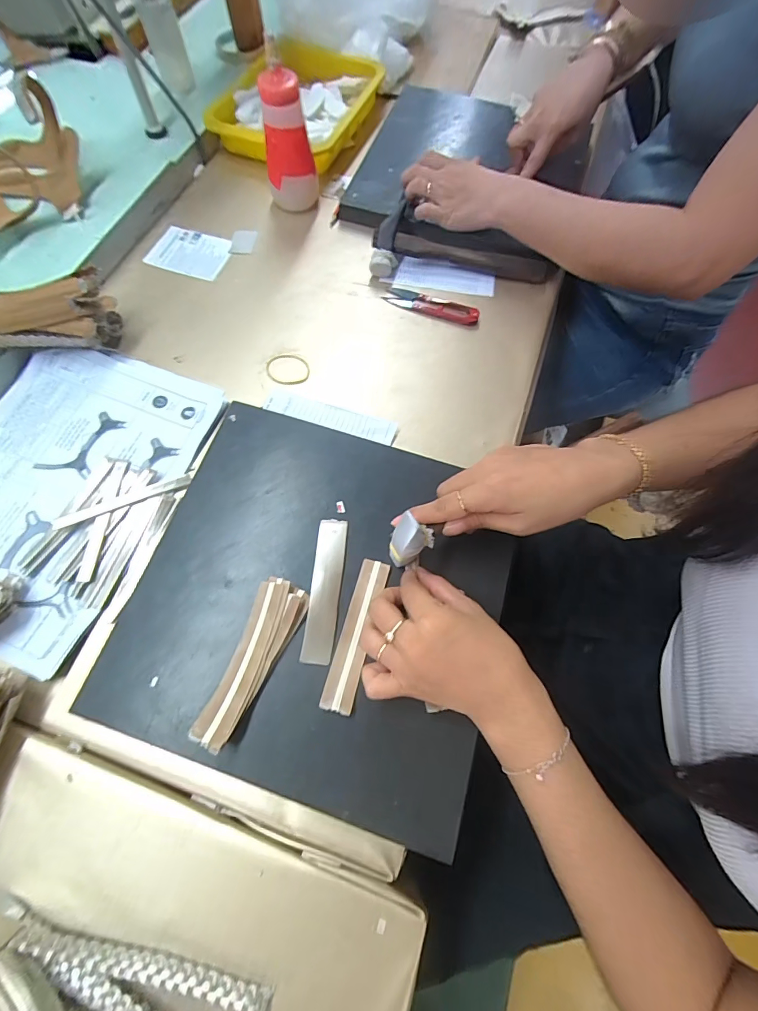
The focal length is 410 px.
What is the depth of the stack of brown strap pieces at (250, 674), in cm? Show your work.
Edges: (291, 584), (208, 751)
Physical size parallel to the image plane: about 14.6 cm
Apparent size = sqrt((291 - 208)^2 + (751 - 584)^2) = 186 px
Depth = focal length * physical size / apparent size = 410 * 14.6 / 186 = 32.2 cm
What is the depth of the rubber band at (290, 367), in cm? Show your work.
Edges: (265, 369), (310, 369)
Physical size parallel to the image plane: about 5.1 cm
Apparent size = 310 - 265 = 45 px
Depth = focal length * physical size / apparent size = 410 * 5.1 / 45 = 46.5 cm
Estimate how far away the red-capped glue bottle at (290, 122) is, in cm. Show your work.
Edges: (265, 33), (301, 213)
Physical size parallel to the image plane: about 22.3 cm
Apparent size = sqrt((301 - 265)^2 + (213 - 33)^2) = 184 px
Depth = focal length * physical size / apparent size = 410 * 22.3 / 184 = 49.7 cm
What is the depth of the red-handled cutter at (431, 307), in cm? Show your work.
Edges: (385, 294), (479, 320)
Physical size parallel to the image plane: about 11.9 cm
Apparent size = sqrt((479 - 385)^2 + (320 - 294)^2) = 98 px
Depth = focal length * physical size / apparent size = 410 * 11.9 / 98 = 49.8 cm
